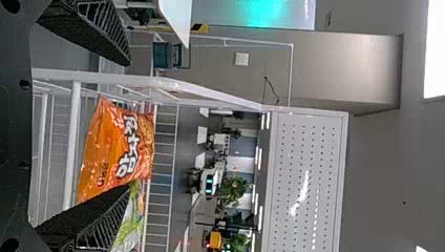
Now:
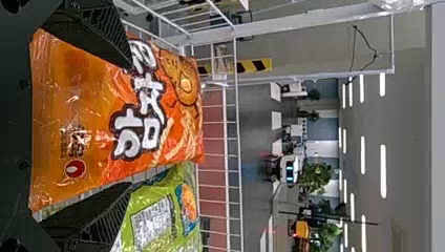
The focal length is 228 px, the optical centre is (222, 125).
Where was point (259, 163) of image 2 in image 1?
[182, 175]
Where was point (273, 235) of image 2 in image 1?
[187, 247]
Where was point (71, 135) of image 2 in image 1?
[102, 168]
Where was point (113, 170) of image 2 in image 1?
[113, 183]
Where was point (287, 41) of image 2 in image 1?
[217, 74]
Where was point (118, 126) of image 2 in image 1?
[120, 163]
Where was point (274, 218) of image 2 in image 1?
[190, 230]
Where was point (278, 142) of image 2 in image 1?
[201, 155]
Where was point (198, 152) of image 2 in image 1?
[148, 172]
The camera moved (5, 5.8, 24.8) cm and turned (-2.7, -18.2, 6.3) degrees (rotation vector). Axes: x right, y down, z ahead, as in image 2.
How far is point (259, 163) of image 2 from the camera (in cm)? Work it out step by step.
In image 1: (182, 175)
Lens distortion: small
With the camera's turn undone = (182, 175) rotated by (2.7, 18.2, -6.3) degrees = (260, 164)
Parallax in x = 260 - 259 = 1 px, too small to triangulate
Depth by eye ≈ 562.1 cm
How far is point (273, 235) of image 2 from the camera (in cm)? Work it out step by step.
In image 1: (187, 247)
Lens distortion: small
With the camera's turn undone = (187, 247) rotated by (2.7, 18.2, -6.3) degrees = (273, 234)
Parallax in y = 234 - 235 = -1 px, too small to triangulate
Depth by eye ≈ 618.7 cm
